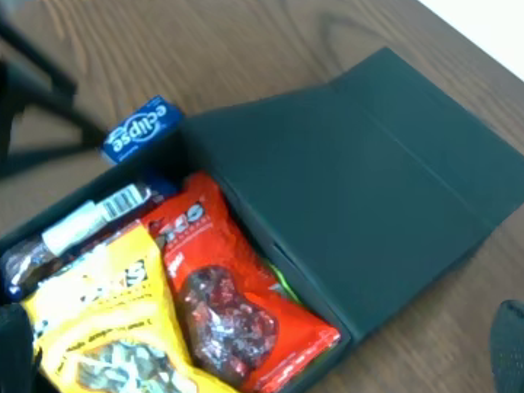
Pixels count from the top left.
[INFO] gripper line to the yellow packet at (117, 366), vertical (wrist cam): down by 16.4 cm
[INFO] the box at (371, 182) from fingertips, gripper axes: right by 9.5 cm, down by 10.0 cm, forward by 27.5 cm
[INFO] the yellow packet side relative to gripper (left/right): left
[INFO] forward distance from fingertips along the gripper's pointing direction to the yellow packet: 14.4 cm
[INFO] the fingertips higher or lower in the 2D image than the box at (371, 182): lower
